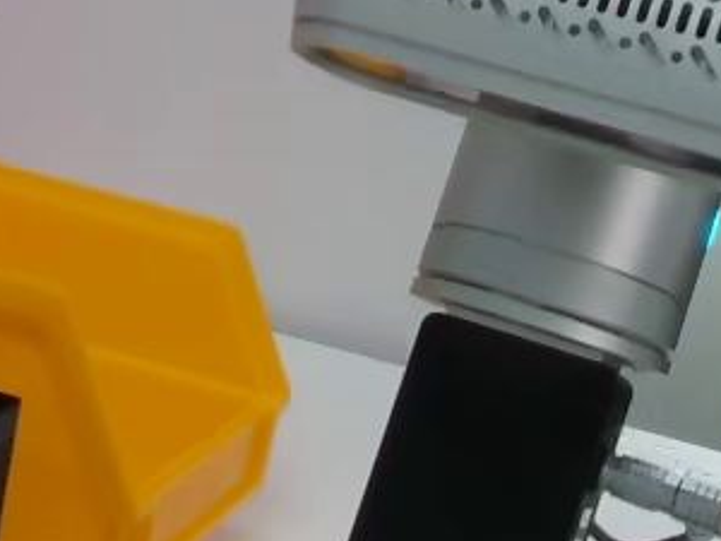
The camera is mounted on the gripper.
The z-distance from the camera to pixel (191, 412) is 56.2 cm.
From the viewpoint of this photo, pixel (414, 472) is 30.5 cm away.
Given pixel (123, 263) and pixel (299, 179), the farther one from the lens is pixel (299, 179).
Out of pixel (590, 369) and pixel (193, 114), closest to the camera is pixel (590, 369).
